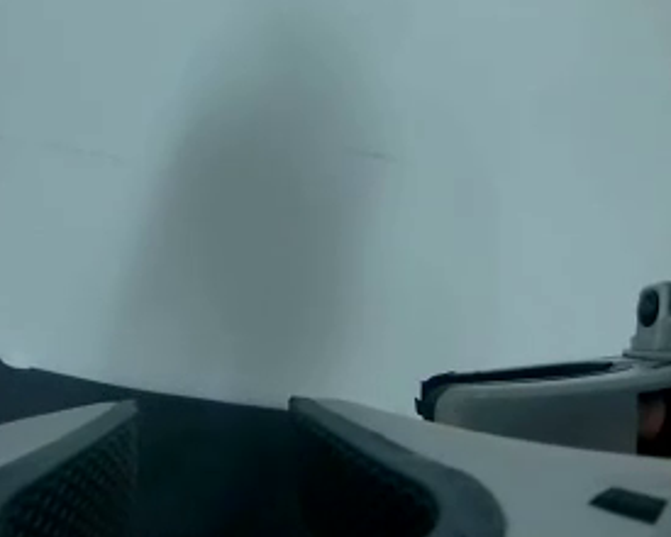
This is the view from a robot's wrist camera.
[request] Answer this for the image: the spot at pixel (428, 220) closer to the camera than the spot at pixel (276, 511)? Write 1 for yes and 0 for no.
[reply] 0
[request] Answer this for the image: the spot at pixel (525, 30) closer to the camera than the spot at pixel (8, 413)? Write 1 for yes and 0 for no.
[reply] 0
[request] Answer this for the image: the spot at pixel (455, 303) closer to the camera than the spot at pixel (37, 23)? Write 1 for yes and 0 for no.
[reply] 0
[request] Is the spot at pixel (413, 174) at less than 77 cm from the camera? Write 1 for yes and 0 for no.
[reply] 1
[request] So how far is the spot at pixel (276, 511) from the spot at pixel (413, 174) (cm)?
[reply] 49.8 cm.
[request] how far away is the spot at pixel (525, 30) from the spot at pixel (455, 303)
In cm, please.
[reply] 51.7 cm.
